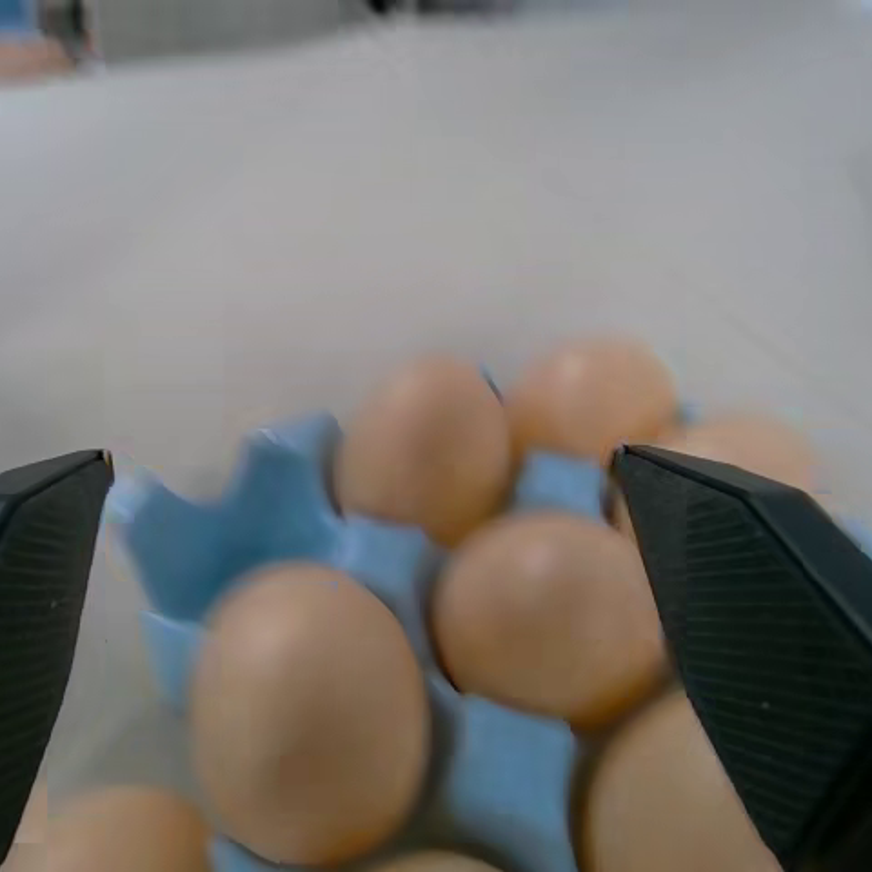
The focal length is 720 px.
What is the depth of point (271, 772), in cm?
11.7
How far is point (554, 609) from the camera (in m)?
0.136
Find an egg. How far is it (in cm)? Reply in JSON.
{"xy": [311, 716], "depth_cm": 11.9}
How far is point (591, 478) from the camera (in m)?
0.165
